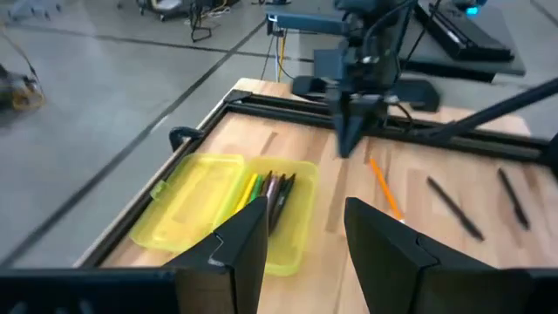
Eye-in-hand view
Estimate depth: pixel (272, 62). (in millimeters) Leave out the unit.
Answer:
2884
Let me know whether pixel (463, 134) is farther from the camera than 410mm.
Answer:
yes
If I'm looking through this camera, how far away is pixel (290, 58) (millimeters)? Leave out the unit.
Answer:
2960
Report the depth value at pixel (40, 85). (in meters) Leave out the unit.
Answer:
2.630
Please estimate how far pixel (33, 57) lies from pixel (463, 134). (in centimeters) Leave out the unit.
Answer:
415.6
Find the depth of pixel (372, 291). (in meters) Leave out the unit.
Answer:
0.081
